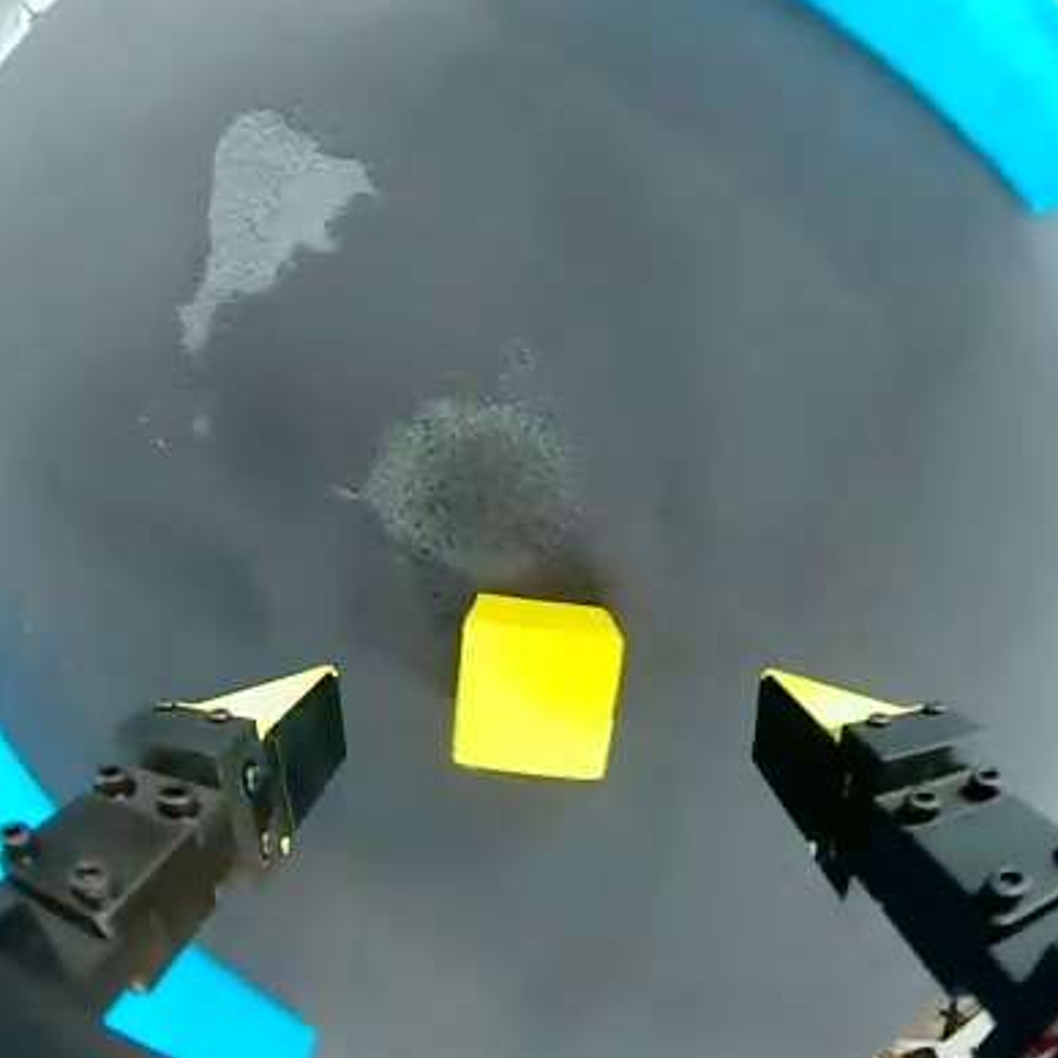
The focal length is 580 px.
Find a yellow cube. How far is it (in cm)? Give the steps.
Location: (541, 663)
Endpoints: (459, 678), (614, 696)
Apparent size = √((614 - 459)² + (696 - 678)²) = 156 px
Actual size ≈ 2.9 cm
Depth = focal length · actual size / apparent size = 580 · 2.9 / 156 = 10.8 cm
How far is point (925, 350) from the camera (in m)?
0.137
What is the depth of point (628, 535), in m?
0.133
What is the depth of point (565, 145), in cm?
13.6
